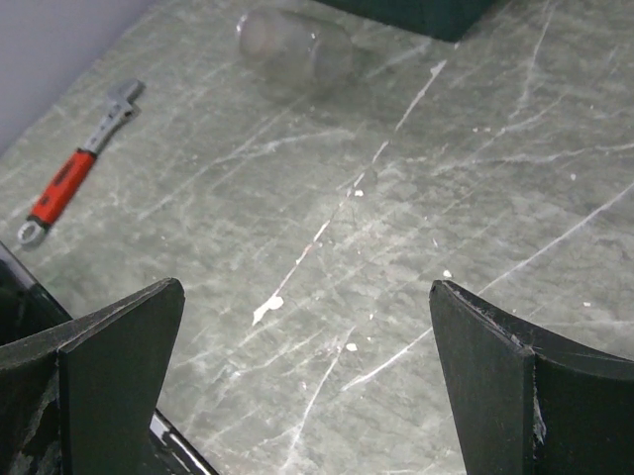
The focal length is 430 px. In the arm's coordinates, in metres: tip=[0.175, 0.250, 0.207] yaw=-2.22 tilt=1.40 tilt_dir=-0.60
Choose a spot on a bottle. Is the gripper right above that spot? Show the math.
Bottle: at (295, 47)
Spot straight below the gripper: (401, 391)
Offset right in the picture ≈ -0.071 m
Offset up in the picture ≈ 0.343 m
Picture right, in the arm's axes = (cos(yaw), sin(yaw)) = (cos(-2.22), sin(-2.22)) = (-0.605, -0.797)
Picture up, in the arm's axes = (-sin(yaw), cos(yaw)) = (0.797, -0.605)
Move = offset right × picture right + offset up × picture up = -0.071 × (-0.605, -0.797) + 0.343 × (0.797, -0.605) = (0.316, -0.151) m
New position = tip + move = (0.175, 0.250) + (0.316, -0.151) = (0.491, 0.099) m
Length of the move = √(0.316² + (-0.151)²) = 0.350 m
Lined up (within 0.02 m)? 0.350 ≥ 0.02, so no
